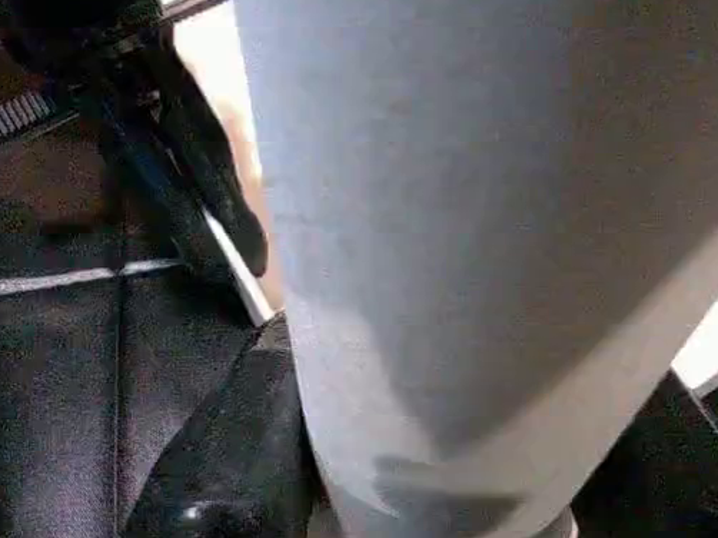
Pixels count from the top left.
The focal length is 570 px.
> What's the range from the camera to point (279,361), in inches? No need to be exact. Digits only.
3
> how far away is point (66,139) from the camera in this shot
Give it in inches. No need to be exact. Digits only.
9
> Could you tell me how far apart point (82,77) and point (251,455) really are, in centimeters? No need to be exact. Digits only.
15
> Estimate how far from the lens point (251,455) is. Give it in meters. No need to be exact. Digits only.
0.07
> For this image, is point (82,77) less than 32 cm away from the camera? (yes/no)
yes
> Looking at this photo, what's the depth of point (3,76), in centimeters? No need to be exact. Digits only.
25
